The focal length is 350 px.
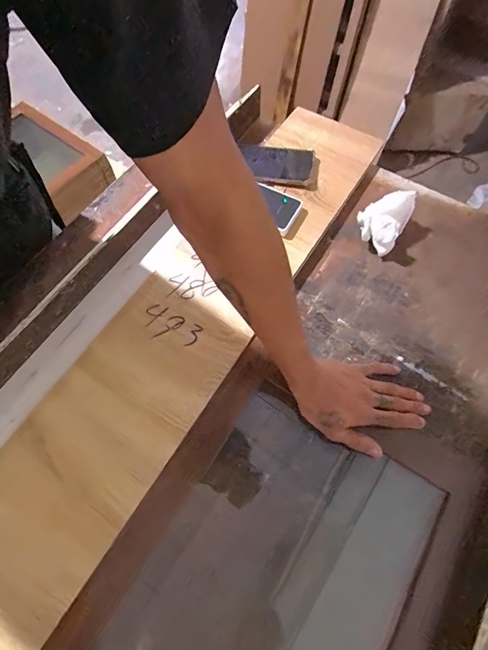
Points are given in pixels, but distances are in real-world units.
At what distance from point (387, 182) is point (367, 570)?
555 millimetres

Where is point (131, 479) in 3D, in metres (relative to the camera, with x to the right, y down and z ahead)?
(-0.133, 0.184, 0.412)

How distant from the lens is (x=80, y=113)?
4.862ft

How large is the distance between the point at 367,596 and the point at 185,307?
41.5 cm

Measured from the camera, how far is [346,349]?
1.592 ft

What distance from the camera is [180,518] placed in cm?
44.8

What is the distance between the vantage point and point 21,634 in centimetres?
35.7

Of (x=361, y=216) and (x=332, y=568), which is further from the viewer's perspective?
(x=361, y=216)

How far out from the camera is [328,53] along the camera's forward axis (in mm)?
1292

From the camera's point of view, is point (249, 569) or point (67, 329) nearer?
point (249, 569)

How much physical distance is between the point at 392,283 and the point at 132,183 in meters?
0.465

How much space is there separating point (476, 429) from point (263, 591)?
32.3cm

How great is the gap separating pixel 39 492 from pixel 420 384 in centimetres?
49.2

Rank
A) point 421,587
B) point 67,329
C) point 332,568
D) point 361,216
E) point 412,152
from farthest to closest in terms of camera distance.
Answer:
1. point 412,152
2. point 361,216
3. point 67,329
4. point 332,568
5. point 421,587

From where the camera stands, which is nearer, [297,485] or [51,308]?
[297,485]

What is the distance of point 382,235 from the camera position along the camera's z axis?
0.503m

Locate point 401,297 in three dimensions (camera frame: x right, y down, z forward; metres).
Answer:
(0.232, -0.041, 0.514)

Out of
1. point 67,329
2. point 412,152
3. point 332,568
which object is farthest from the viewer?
point 412,152

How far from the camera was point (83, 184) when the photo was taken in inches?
48.54

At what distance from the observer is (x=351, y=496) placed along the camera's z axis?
433mm

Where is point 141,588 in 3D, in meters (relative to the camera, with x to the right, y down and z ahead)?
(-0.122, 0.312, 0.411)

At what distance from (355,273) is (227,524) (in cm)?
39.3

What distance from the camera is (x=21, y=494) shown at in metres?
0.409
